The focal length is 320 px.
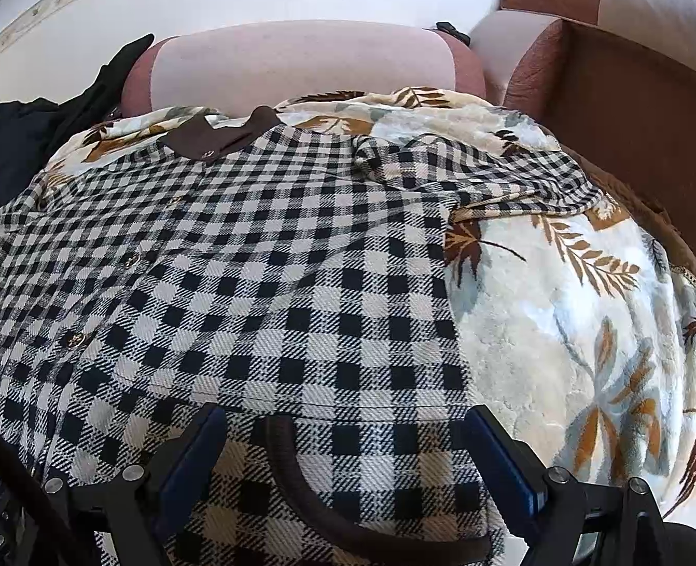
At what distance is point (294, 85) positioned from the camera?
526 mm

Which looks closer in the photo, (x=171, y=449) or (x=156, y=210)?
(x=171, y=449)

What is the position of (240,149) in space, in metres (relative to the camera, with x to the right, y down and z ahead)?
(-0.125, -0.160, 0.340)

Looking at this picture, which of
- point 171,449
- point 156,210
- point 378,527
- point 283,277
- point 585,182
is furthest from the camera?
point 585,182

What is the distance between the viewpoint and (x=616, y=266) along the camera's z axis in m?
0.242

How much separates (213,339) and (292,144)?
0.290 m

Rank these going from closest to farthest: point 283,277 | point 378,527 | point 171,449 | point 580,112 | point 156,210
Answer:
point 171,449 < point 378,527 < point 283,277 < point 156,210 < point 580,112

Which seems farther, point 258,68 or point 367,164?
point 258,68

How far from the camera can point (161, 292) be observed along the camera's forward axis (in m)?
0.168

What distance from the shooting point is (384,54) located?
0.523 metres

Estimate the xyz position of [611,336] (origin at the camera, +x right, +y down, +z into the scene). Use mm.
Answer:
(193, 32, 172)

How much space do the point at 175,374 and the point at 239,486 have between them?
0.064 meters

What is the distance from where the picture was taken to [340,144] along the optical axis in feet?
1.193

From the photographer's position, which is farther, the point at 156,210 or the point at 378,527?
the point at 156,210

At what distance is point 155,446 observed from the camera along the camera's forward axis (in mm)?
106

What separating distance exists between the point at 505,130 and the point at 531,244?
1.098ft

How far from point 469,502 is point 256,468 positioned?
0.087 metres

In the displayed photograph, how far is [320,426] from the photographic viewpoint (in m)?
0.121

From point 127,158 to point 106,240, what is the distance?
20.5cm

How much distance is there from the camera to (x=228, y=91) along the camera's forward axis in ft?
1.664

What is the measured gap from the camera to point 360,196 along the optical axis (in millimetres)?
248

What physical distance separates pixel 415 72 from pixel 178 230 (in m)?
0.565

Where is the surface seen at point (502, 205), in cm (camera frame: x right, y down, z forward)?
(13.7, -7.2, 25.6)
